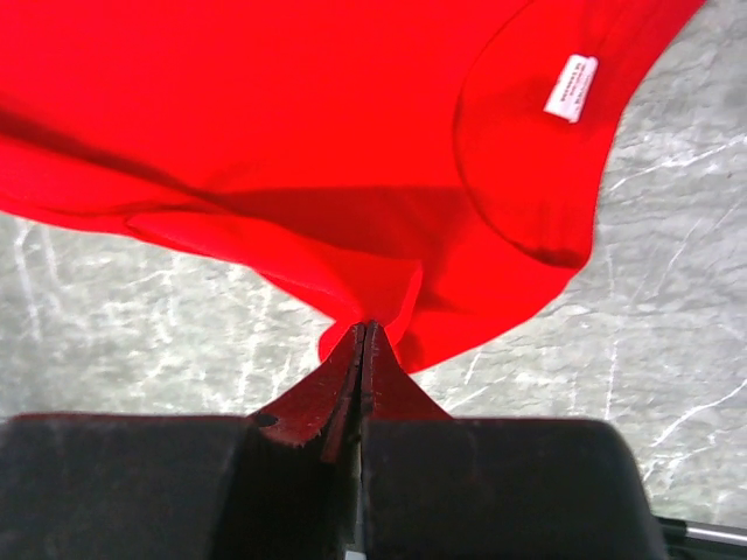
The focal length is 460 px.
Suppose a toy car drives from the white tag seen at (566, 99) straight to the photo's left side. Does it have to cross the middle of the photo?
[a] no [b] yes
[b]
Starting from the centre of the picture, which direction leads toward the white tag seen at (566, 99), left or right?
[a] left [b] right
[b]
